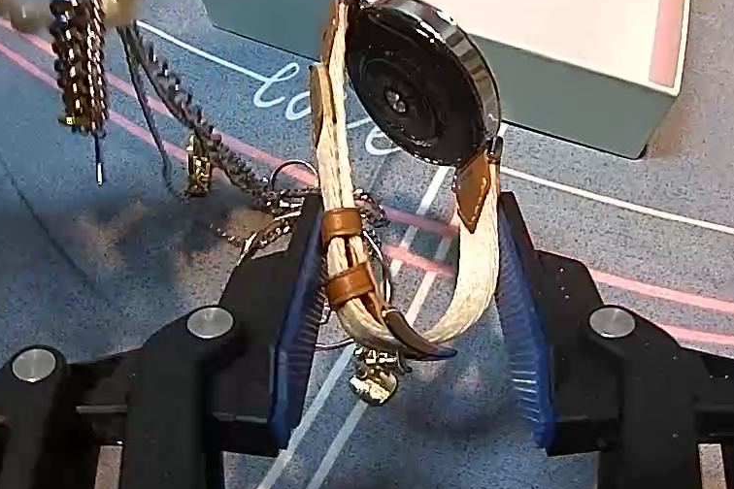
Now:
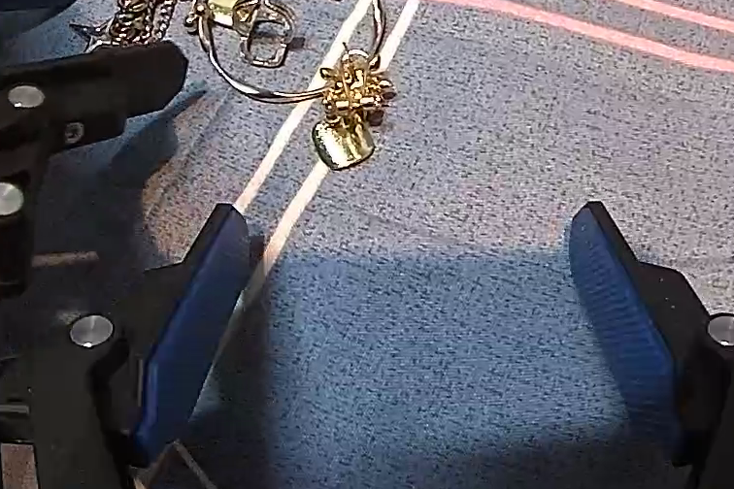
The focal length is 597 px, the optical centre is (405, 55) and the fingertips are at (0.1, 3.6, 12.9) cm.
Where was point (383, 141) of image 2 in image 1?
[406, 385]
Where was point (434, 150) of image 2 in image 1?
[444, 397]
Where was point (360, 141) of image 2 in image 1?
[389, 383]
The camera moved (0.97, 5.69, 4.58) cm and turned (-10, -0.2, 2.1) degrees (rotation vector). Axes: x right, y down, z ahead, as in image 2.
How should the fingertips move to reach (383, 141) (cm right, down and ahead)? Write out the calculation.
Match in image 1: (406, 385)
Lens distortion: too large to triangulate
Estimated depth ≈ 14.5 cm
Right of the camera = (x − centre x) × depth / focal length = (383 − 405) × 14.5 / 597 = -0.5 cm
Down from the camera = (y − centre y) × depth / focal length = (141 − 55) × 14.5 / 597 = 2.1 cm
Offset = (right, down, depth) − fingertips = (-0.5, 2.1, 14.5) − (0.1, 3.6, 12.9) = (-0.6, -1.5, 1.6) cm
Between the fingers? no
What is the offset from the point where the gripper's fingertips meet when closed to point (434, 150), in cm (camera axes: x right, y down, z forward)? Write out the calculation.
Match in image 1: (444, 397)
Lens distortion: too large to triangulate
Estimated depth ≈ 14.2 cm
Right of the camera = (x − centre x) × depth / focal length = (434 − 405) × 14.2 / 597 = 0.7 cm
Down from the camera = (y − centre y) × depth / focal length = (150 − 55) × 14.2 / 597 = 2.3 cm
Offset = (right, down, depth) − fingertips = (0.7, 2.3, 14.2) − (0.1, 3.6, 12.9) = (0.6, -1.3, 1.3) cm
Between the fingers? no
